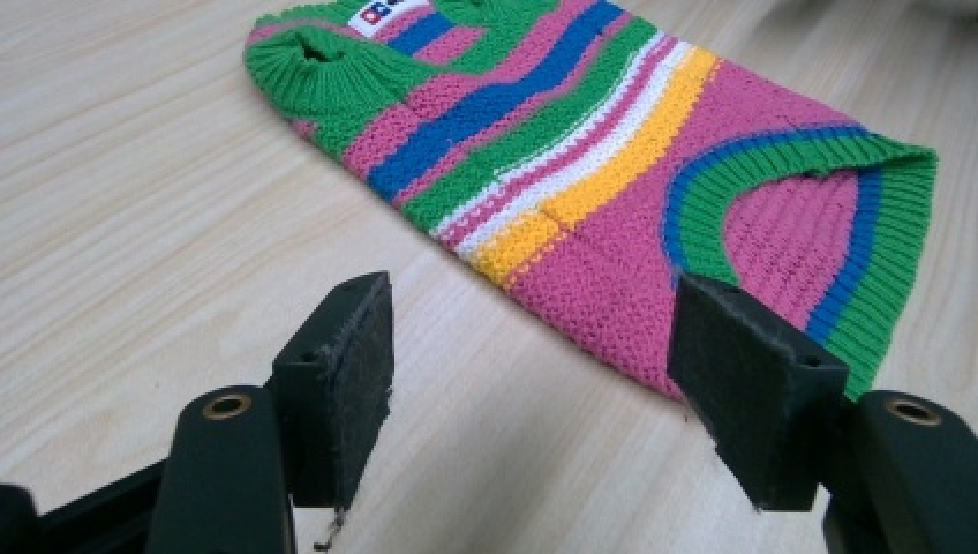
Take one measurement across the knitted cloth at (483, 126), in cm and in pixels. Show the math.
Actual span ~ 26.7 cm
Endpoints: (260, 24), (897, 318)
Span in the image = sqrt((897 - 260)**2 + (318 - 24)**2) = 702 px
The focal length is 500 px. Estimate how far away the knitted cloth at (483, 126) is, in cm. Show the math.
Depth = focal length * actual span / span in the image = 500 * 26.7 / 702 = 19.0 cm
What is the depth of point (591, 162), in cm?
19.2
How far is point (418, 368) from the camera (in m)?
0.148
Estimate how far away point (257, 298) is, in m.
0.156
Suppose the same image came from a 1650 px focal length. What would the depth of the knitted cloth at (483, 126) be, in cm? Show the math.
Depth = focal length * actual span / span in the image = 1650 * 26.7 / 702 = 62.8 cm
